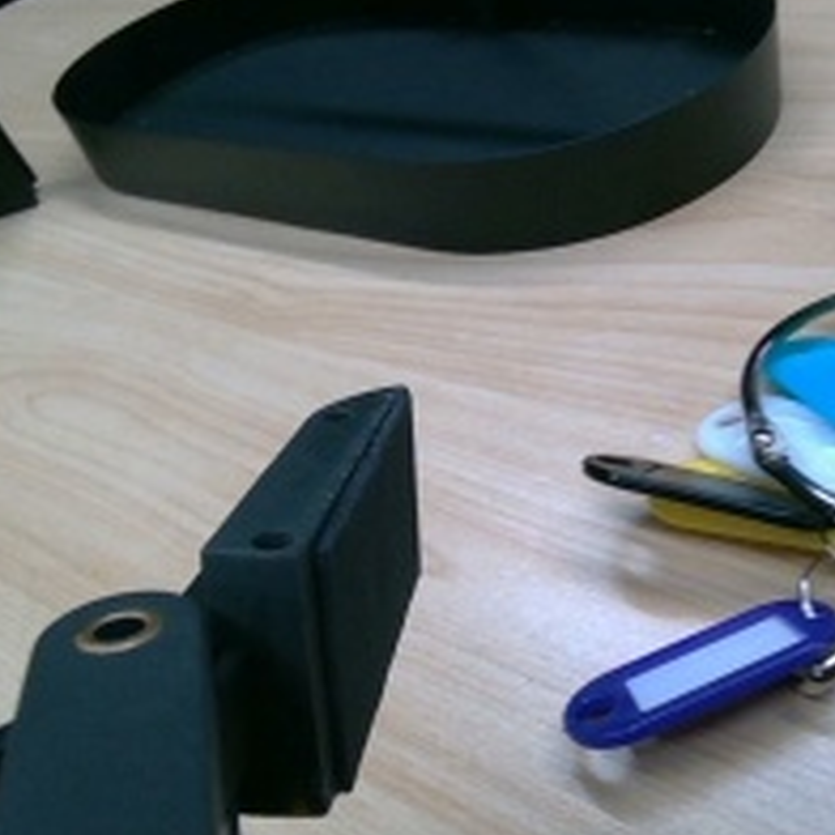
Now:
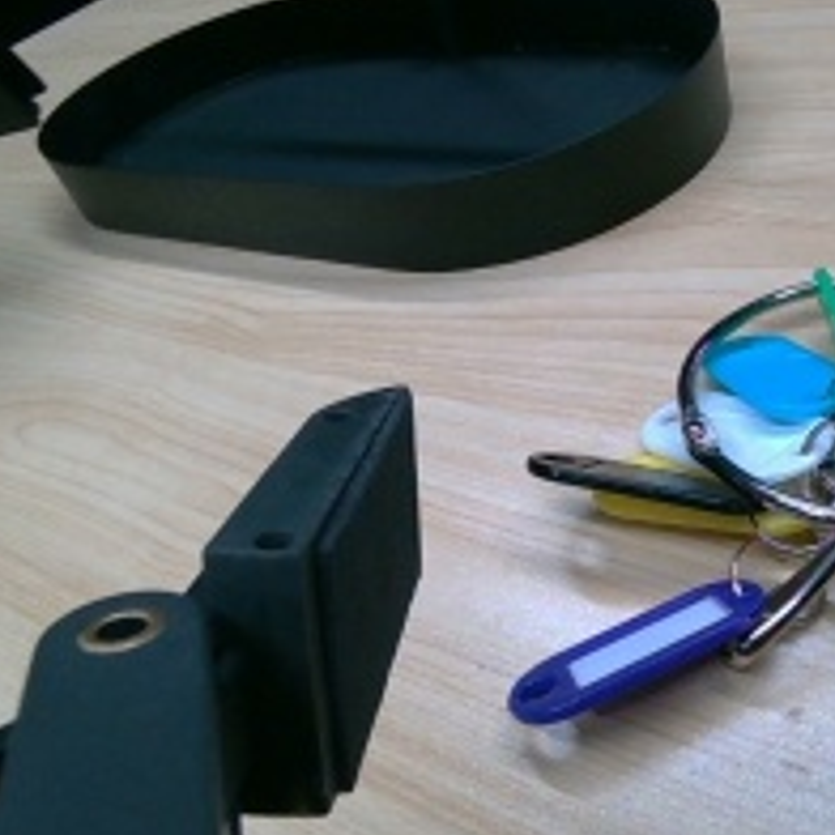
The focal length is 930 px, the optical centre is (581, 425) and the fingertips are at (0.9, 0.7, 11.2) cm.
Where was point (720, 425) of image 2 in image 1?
[786, 433]
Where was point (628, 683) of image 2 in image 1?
[695, 708]
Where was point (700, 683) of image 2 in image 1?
[769, 709]
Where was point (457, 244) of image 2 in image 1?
[496, 226]
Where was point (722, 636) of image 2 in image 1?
[796, 662]
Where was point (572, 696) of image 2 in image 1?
[635, 720]
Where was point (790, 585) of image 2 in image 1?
out of view
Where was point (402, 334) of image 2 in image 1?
[438, 318]
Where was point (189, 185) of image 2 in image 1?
[211, 151]
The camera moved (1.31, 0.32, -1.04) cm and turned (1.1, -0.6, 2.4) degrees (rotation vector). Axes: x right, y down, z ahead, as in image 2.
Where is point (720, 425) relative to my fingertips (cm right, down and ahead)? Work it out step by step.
In image 1: (786, 433)
Lens distortion: small
Corrected for the turn = (786, 433) rotated by (-1.1, 0.6, -2.4) degrees = (797, 442)
Disparity in x = 797 - 720 = 77 px
Pixels from centre = 797 - 581 = 216 px
Depth = (focal length · move right - pixels from centre · move ahead) / disparity = (930 · 1.31 - 216 · (-1.04)) / 77 = (1218.3 - (-224.64)) / 77 = 1442.94 / 77 = 18.7 cm
Right of the camera = (x - centre x) · depth / focal length = (720 - 581) · 18.7 / 930 = 2.8 cm
Down from the camera = (y - centre y) · depth / focal length = (425 - 425) · 18.7 / 930 = 0.0 cm
From the fingertips = (right, down, depth) - fingertips = (2.8, 0.0, 18.7) - (0.9, 0.7, 11.2) = (1.9, -0.7, 7.5) cm
Is that point where the fingertips would close? no
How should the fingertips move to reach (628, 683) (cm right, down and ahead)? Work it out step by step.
In image 1: (695, 708)
Lens distortion: small
Corrected for the turn = (695, 708) rotated by (-1.1, 0.6, -2.4) degrees = (718, 723)
Disparity in x = 718 - 628 = 90 px
Pixels from centre = 718 - 581 = 137 px
Depth = (focal length · move right - pixels from centre · move ahead) / disparity = (930 · 1.31 - 137 · (-1.04)) / 90 = (1218.3 - (-142.48)) / 90 = 1360.78 / 90 = 15.1 cm
Right of the camera = (x - centre x) · depth / focal length = (628 - 581) · 15.1 / 930 = 0.8 cm
Down from the camera = (y - centre y) · depth / focal length = (683 - 425) · 15.1 / 930 = 4.2 cm
From the fingertips = (right, down, depth) - fingertips = (0.8, 4.2, 15.1) - (0.9, 0.7, 11.2) = (-0.1, 3.5, 3.9) cm
Is that point where the fingertips would close? no
